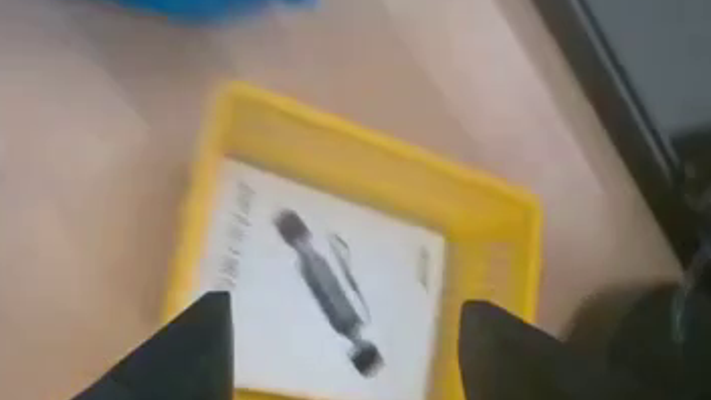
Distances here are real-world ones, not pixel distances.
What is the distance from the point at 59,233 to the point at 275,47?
4.90 inches

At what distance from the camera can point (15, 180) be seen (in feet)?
0.730

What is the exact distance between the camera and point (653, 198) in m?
0.426

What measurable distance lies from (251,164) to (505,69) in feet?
0.597

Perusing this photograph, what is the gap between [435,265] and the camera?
0.303 metres

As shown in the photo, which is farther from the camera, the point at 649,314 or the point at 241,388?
the point at 649,314

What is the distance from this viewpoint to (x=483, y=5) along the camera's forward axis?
373 millimetres

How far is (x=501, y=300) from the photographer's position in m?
0.285

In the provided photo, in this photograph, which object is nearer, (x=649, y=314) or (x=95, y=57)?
(x=95, y=57)

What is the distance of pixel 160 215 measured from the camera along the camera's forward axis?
251mm

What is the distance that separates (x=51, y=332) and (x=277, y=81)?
140mm

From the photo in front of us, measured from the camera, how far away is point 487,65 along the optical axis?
0.368m

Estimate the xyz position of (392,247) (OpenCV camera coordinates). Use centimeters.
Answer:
(1.6, 2.1, 29.0)

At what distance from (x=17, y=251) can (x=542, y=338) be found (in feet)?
0.627

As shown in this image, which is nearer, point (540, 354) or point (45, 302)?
point (540, 354)

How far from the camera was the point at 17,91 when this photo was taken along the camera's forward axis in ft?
0.747

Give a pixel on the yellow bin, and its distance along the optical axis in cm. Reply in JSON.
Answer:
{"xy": [499, 251], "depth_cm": 29.2}

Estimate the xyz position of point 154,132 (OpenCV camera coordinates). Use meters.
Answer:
(-0.079, -0.027, 0.255)
